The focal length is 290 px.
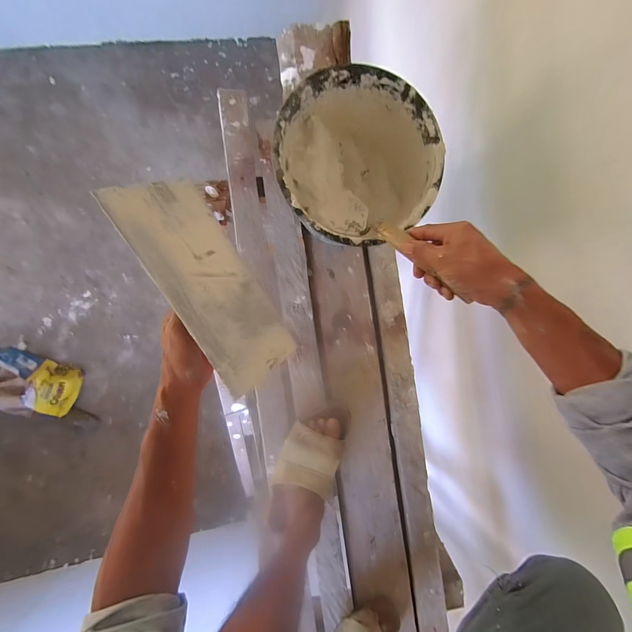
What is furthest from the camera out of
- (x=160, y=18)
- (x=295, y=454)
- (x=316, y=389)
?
(x=160, y=18)

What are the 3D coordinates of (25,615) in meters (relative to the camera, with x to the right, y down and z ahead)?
(-1.258, 1.295, 1.266)

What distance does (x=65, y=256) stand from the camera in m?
1.621

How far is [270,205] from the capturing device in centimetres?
57.7

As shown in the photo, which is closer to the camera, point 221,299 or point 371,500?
point 221,299

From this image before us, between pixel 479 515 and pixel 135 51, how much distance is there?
2.706 metres

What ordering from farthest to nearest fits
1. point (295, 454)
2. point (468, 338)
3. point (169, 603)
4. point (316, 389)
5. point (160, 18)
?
1. point (160, 18)
2. point (468, 338)
3. point (316, 389)
4. point (295, 454)
5. point (169, 603)

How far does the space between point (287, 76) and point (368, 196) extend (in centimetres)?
32.5

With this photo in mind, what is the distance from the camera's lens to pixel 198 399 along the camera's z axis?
0.350 m

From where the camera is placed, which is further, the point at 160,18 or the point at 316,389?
the point at 160,18

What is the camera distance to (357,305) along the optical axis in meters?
0.609

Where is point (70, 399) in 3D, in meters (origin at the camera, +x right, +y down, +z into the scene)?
(-1.330, 0.451, 1.584)

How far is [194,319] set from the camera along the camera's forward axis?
0.307 m

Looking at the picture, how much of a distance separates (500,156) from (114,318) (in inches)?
73.82

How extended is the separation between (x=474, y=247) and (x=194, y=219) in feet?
1.022

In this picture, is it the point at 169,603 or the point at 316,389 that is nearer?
the point at 169,603

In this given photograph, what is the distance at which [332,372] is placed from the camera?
1.973 feet

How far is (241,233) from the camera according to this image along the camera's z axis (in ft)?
1.858

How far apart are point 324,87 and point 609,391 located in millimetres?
519

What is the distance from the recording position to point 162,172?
5.596 feet

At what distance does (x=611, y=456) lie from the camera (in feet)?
0.771

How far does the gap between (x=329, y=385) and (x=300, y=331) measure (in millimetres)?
125

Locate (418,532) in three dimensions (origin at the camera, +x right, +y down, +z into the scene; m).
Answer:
(0.213, 0.453, 0.612)
